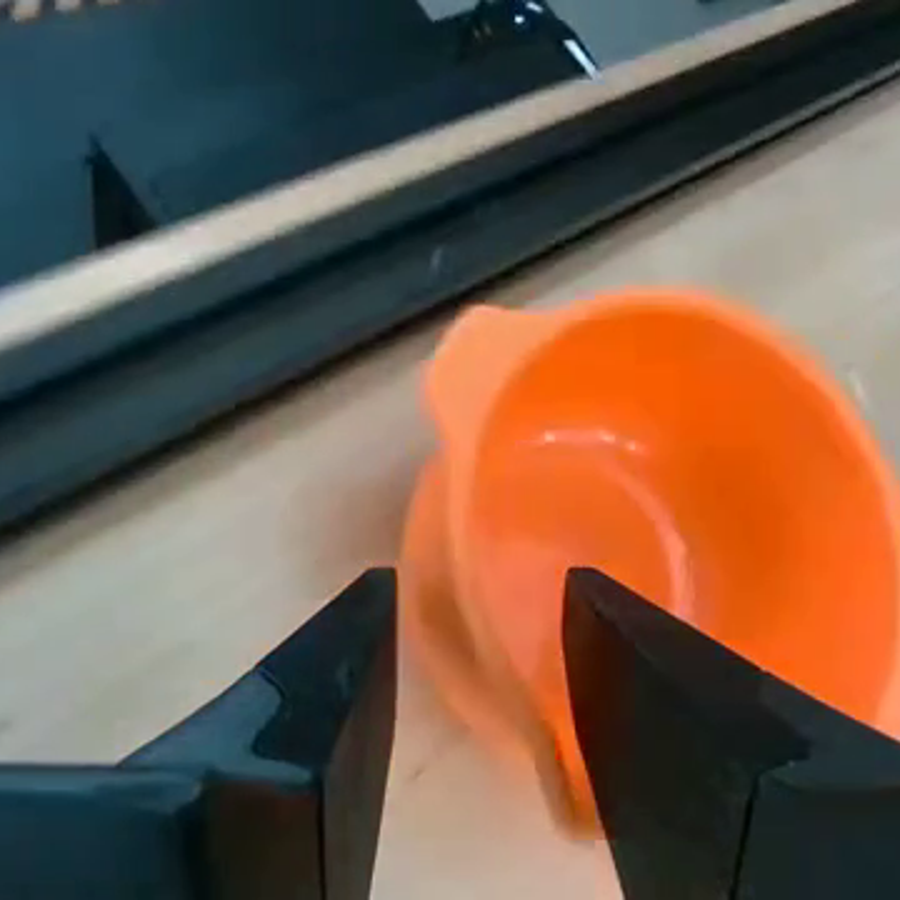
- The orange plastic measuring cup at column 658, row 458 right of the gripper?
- Yes.
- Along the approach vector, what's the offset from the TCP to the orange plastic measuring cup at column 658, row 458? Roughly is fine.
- 4 centimeters.
